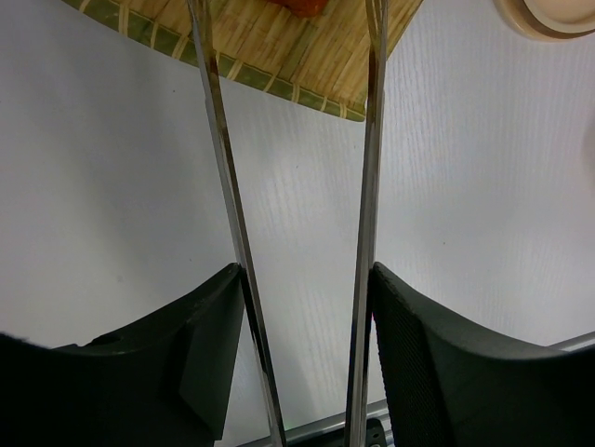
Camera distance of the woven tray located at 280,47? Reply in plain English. Close to 7.1 inches.
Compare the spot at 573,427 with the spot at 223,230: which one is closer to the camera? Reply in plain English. The spot at 573,427 is nearer.
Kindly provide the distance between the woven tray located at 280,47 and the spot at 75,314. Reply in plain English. 9.0 inches or so.
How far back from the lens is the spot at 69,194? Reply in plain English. 8.6 inches from the camera.
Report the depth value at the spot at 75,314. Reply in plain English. 10.1 inches.
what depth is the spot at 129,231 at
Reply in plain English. Its depth is about 9.3 inches.
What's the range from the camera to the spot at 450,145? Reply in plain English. About 9.9 inches from the camera.
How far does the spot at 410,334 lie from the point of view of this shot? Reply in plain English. Somewhere near 3.4 inches.
